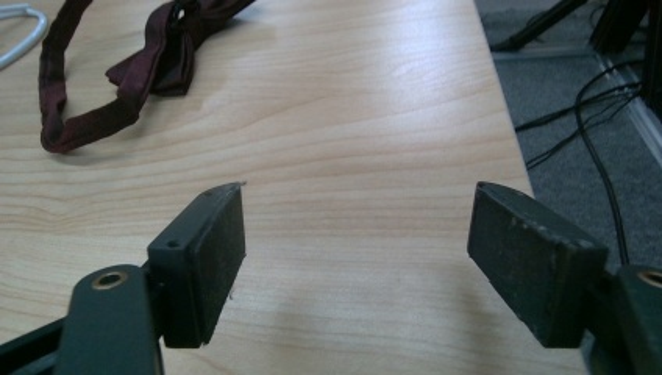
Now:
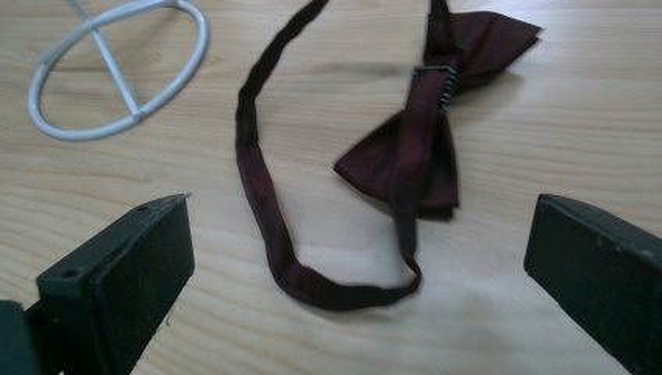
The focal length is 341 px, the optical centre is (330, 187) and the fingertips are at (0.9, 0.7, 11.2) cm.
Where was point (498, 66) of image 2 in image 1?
[231, 5]
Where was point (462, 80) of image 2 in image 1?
[204, 15]
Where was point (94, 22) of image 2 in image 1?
out of view
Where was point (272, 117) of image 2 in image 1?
[81, 66]
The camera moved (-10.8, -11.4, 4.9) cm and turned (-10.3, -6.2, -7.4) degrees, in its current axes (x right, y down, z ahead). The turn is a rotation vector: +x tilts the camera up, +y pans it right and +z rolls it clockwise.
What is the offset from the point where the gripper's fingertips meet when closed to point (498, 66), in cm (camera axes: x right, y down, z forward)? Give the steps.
In image 1: (231, 5)
Lens distortion: small
Without the rotation = (231, 5) rotated by (10.3, 6.2, 7.4) degrees = (291, -88)
Parallax in x = 291 - 498 = -207 px
Pixels from centre = 291 - 330 = -39 px
Depth = (focal length * move right - pixels from centre * move ahead) / parallax = (341 * (-10.8) - (-39) * 4.9) / (-207) = (-3682.8 - (-191.1)) / (-207) = -3491.7 / (-207) = 16.9 cm
Right of the camera = (x - centre x) * depth / focal length = (498 - 330) * 16.9 / 341 = 8.3 cm
Down from the camera = (y - centre y) * depth / focal length = (66 - 187) * 16.9 / 341 = -6.0 cm
From the fingertips = (right, down, depth) - fingertips = (8.3, -6.0, 16.9) - (0.9, 0.7, 11.2) = (7.4, -6.7, 5.7) cm
Between the fingers? no
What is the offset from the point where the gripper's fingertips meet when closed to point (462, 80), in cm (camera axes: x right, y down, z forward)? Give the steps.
In image 1: (204, 15)
Lens distortion: small
Without the rotation = (204, 15) rotated by (10.3, 6.2, 7.4) degrees = (261, -78)
Parallax in x = 261 - 462 = -201 px
Pixels from centre = 261 - 330 = -69 px
Depth = (focal length * move right - pixels from centre * move ahead) / parallax = (341 * (-10.8) - (-69) * 4.9) / (-201) = (-3682.8 - (-338.1)) / (-201) = -3344.7 / (-201) = 16.6 cm
Right of the camera = (x - centre x) * depth / focal length = (462 - 330) * 16.6 / 341 = 6.4 cm
Down from the camera = (y - centre y) * depth / focal length = (80 - 187) * 16.6 / 341 = -5.2 cm
From the fingertips = (right, down, depth) - fingertips = (6.4, -5.2, 16.6) - (0.9, 0.7, 11.2) = (5.5, -5.9, 5.4) cm
Between the fingers? no
